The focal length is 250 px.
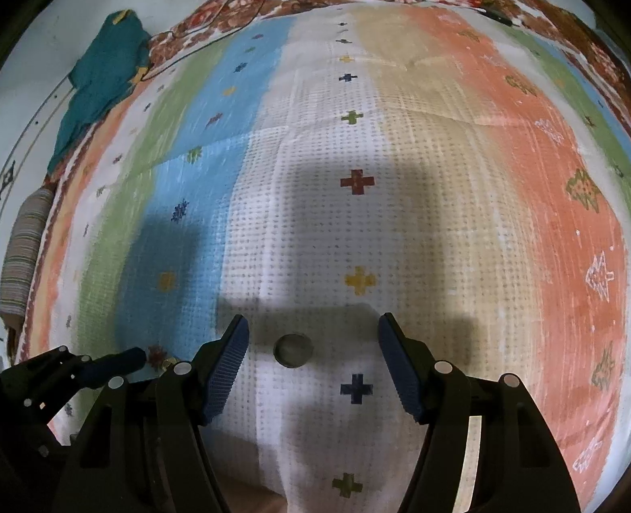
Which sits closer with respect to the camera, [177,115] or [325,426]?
[325,426]

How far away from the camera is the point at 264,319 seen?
0.13m

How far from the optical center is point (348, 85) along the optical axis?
18.0 centimetres

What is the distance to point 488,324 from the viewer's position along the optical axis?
0.336 feet

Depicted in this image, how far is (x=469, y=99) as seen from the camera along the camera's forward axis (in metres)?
0.15

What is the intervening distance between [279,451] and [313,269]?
0.11m

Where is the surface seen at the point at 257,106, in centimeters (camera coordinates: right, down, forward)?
(-5.6, -14.3, 20.2)

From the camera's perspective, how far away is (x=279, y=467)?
101 mm

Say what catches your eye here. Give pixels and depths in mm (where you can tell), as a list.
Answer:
- striped roll (26, 254)
- striped bedspread (499, 238): 113 mm
- teal cloth (104, 85)
- small round grey container (294, 350): 123 mm

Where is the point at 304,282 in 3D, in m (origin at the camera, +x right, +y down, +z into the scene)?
(-0.006, 0.014, 0.134)

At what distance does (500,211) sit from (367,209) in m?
0.08

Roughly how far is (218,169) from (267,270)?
0.333ft

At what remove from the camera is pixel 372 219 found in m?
0.14

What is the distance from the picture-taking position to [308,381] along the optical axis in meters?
0.12

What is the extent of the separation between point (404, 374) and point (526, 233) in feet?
0.38

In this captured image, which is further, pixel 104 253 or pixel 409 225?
pixel 104 253

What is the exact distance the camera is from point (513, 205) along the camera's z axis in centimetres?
11.6

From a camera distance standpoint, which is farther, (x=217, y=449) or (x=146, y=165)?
(x=146, y=165)
